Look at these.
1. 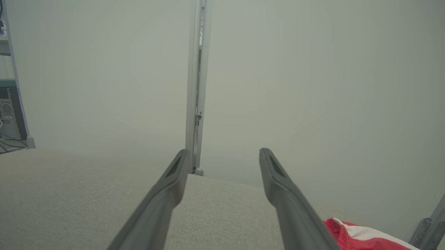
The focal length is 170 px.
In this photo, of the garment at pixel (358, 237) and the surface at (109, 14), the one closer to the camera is the garment at pixel (358, 237).
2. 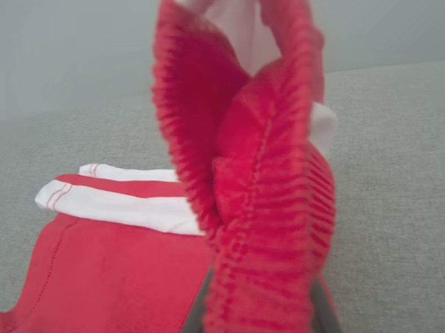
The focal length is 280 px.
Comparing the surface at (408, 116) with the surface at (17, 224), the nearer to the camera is the surface at (408, 116).
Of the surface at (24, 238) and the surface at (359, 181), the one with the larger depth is the surface at (24, 238).
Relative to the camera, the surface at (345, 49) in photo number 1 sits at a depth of 0.543 meters.
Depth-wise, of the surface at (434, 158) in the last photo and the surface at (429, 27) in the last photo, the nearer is the surface at (434, 158) in the last photo.
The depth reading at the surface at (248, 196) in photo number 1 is 0.400 meters.
